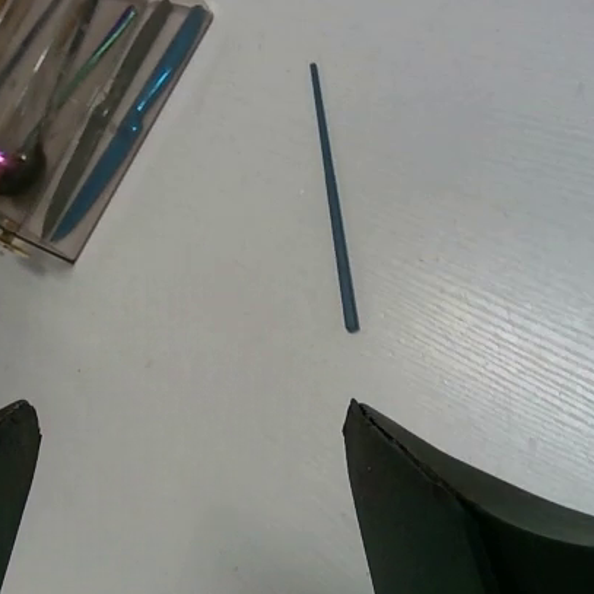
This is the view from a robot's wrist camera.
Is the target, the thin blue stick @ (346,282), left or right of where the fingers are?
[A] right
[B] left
[A] right
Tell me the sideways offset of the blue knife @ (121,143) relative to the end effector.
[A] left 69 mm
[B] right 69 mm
[A] left 69 mm
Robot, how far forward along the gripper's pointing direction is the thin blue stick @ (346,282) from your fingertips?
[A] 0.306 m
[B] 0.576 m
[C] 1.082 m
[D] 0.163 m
[D] 0.163 m
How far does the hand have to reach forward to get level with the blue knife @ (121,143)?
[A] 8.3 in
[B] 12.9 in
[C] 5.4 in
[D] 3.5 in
[B] 12.9 in
